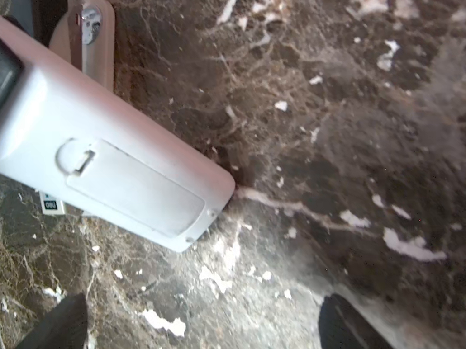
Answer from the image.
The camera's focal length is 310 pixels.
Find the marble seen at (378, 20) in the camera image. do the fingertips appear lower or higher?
lower
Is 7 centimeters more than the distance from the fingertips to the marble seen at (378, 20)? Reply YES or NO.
NO
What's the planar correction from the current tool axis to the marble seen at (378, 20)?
right 8.3 centimeters, up 6.9 centimeters
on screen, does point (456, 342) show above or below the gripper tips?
below
